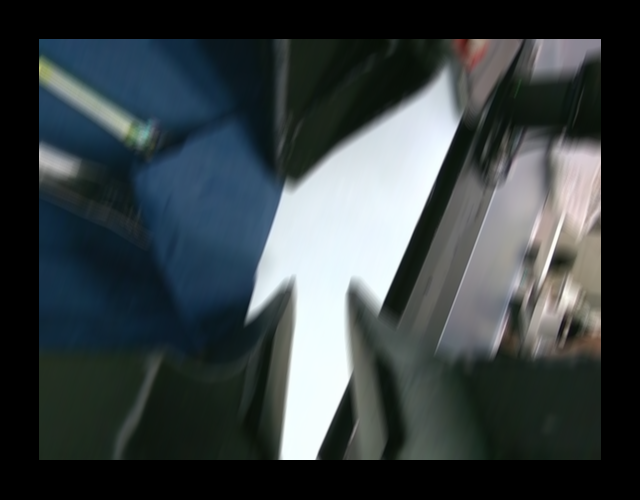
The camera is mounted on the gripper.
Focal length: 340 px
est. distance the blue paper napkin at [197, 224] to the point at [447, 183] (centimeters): 28.5
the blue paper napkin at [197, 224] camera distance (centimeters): 13.2
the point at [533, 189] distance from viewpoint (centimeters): 69.7
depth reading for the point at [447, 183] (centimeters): 34.8
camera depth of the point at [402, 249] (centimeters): 29.7
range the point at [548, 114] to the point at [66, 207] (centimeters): 44.4
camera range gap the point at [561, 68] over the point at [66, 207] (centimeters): 52.2
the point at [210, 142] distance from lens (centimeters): 13.5
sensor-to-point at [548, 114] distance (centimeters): 37.3
